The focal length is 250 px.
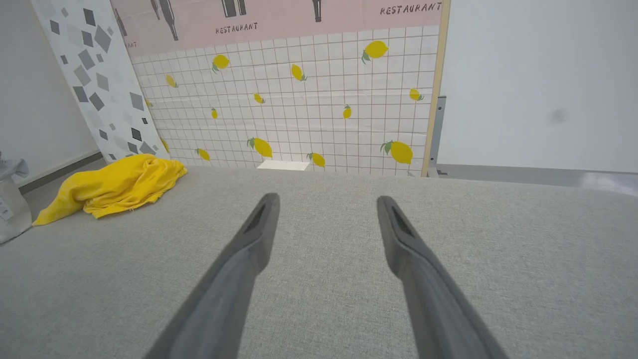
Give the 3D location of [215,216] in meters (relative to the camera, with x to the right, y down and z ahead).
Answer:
(-0.156, 0.056, 0.368)

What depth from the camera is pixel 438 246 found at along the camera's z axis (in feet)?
0.918

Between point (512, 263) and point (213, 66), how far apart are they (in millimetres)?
1073

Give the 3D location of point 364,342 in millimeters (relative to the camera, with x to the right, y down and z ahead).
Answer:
(38, 135, 201)

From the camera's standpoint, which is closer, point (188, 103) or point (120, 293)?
point (120, 293)

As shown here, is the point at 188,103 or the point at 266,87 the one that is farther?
the point at 188,103

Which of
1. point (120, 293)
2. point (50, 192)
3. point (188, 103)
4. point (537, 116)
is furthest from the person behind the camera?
point (50, 192)

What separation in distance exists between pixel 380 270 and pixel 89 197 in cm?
47.9

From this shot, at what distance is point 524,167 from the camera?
0.977m

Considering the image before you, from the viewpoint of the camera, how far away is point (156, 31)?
94.4cm

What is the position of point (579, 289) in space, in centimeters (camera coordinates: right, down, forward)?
(24.6, 10.5, 22.0)

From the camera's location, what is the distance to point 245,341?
0.692ft

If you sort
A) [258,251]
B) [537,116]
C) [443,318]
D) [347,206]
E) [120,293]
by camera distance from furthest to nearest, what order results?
1. [537,116]
2. [347,206]
3. [120,293]
4. [258,251]
5. [443,318]

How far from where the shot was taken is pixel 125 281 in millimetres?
279

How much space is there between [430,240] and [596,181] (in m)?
1.151

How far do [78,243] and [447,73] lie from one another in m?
1.103

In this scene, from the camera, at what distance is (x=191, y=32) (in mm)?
911

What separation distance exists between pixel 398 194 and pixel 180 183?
0.417m

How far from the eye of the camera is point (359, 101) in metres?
0.869

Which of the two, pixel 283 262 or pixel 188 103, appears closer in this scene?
pixel 283 262

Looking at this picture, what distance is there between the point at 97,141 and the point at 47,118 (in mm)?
417

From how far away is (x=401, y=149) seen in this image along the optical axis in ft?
2.974

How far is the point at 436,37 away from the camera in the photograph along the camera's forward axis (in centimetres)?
72.2
